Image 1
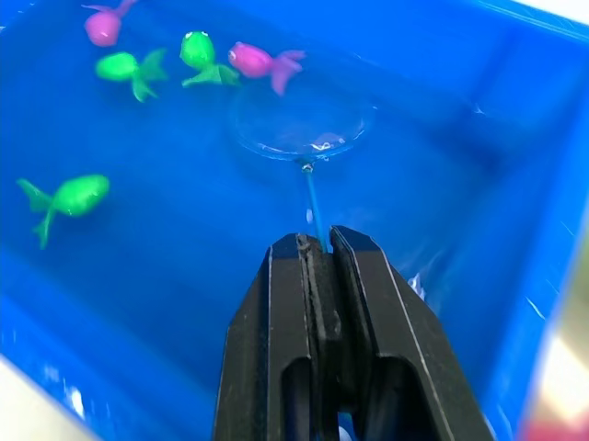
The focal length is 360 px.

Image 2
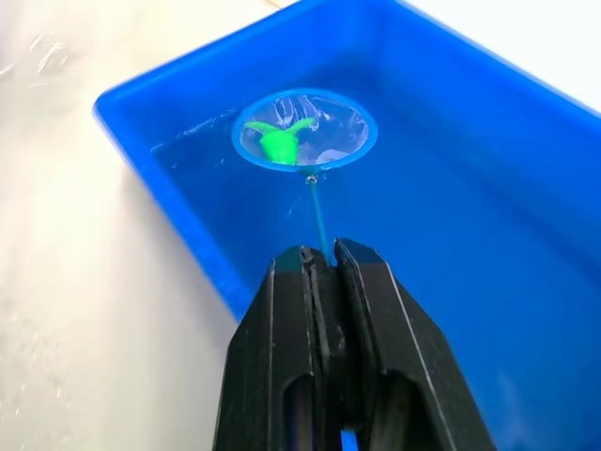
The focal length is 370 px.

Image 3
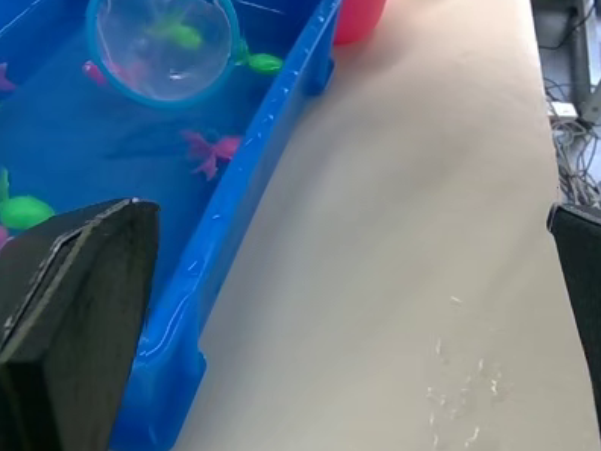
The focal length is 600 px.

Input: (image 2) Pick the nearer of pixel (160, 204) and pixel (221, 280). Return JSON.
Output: {"result": "pixel (221, 280)"}
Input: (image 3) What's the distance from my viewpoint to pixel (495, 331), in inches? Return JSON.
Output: {"result_in": 10}
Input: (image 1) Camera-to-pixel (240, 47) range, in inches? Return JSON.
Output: {"result_in": 7}
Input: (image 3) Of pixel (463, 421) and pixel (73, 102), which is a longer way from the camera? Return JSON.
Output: {"result": "pixel (73, 102)"}
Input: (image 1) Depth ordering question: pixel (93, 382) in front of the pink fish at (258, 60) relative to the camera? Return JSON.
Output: {"result": true}
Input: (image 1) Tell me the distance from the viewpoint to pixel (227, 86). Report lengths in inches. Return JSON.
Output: {"result_in": 7}
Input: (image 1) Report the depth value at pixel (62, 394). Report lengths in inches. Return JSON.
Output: {"result_in": 3}
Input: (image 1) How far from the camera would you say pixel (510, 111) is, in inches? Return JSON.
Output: {"result_in": 6}
